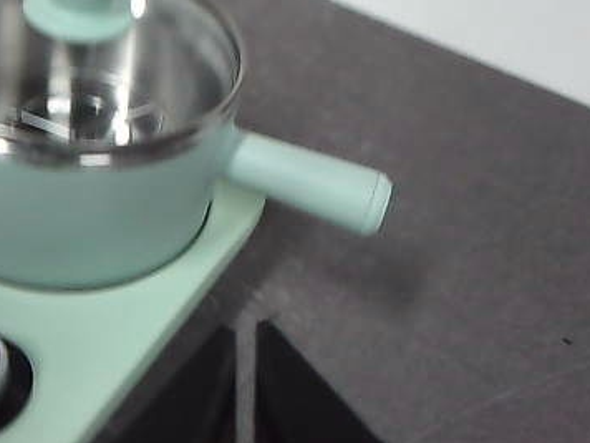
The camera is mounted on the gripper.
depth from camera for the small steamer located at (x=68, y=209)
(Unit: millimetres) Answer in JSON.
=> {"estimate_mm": 312}
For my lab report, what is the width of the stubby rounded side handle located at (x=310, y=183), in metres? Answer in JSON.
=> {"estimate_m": 0.029}
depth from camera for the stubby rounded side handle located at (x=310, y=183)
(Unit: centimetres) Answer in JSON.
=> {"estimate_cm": 35.2}
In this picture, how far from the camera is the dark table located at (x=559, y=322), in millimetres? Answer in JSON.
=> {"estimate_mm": 476}
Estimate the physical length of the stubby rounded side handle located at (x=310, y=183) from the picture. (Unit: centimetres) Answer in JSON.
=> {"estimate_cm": 7.6}
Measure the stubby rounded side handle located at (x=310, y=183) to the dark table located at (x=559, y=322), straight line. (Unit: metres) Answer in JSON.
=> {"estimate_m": 0.228}
